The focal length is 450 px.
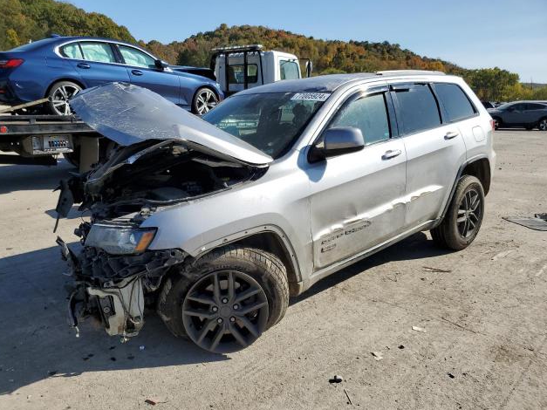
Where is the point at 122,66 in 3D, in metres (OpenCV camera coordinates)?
(-2.91, -2.67, 8.63)

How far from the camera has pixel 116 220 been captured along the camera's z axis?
2.74 m

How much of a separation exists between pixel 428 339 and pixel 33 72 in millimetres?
7125

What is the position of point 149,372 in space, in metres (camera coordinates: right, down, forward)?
(-0.78, 1.05, 2.80)

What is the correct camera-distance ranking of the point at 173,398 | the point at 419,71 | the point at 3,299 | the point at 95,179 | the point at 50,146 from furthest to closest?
the point at 50,146, the point at 419,71, the point at 3,299, the point at 95,179, the point at 173,398

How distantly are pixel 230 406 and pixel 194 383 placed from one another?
319 millimetres

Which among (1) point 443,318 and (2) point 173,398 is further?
(1) point 443,318

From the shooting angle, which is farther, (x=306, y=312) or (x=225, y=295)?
(x=306, y=312)

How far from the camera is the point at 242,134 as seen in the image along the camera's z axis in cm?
370

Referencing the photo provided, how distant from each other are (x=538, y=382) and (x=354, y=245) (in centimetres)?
147

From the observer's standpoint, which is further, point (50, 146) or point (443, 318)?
point (50, 146)

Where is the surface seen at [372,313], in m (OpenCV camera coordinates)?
(0.77, 0.84, 3.49)

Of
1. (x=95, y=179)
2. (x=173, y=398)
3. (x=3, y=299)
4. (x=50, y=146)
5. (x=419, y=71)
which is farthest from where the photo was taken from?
(x=50, y=146)

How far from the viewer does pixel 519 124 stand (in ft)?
80.2

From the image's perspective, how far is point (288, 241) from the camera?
304 cm

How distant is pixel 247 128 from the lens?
3755mm

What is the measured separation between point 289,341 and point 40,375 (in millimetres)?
1599

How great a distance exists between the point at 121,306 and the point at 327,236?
4.88 ft

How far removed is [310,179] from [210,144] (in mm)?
772

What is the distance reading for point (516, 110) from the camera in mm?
24346

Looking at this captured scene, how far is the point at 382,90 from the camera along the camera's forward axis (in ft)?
12.9

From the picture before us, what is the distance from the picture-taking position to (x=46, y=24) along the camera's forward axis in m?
64.2

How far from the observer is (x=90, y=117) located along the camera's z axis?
301cm
